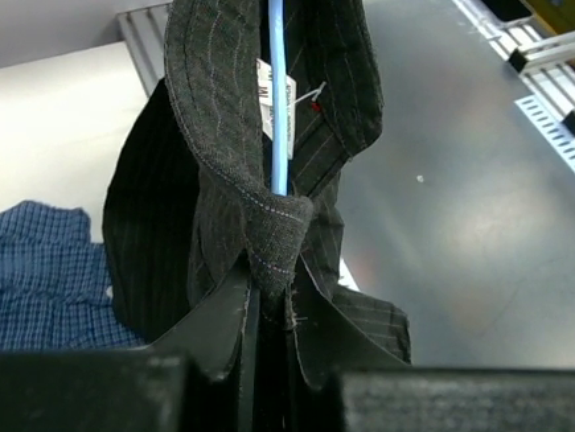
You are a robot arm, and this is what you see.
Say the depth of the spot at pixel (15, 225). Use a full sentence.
Relative to the camera, the spot at pixel (15, 225) sits at a depth of 52.5 cm.
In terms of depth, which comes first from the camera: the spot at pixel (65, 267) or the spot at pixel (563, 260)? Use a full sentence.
When the spot at pixel (65, 267) and the spot at pixel (563, 260) are compared by distance to the camera, the closer is the spot at pixel (65, 267).
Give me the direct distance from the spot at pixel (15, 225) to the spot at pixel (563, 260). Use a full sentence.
The 3D distance between the spot at pixel (15, 225) and the spot at pixel (563, 260) comes to 60.7 cm.
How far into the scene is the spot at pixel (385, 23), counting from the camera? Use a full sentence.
The spot at pixel (385, 23) lies at roughly 78.1 cm from the camera.
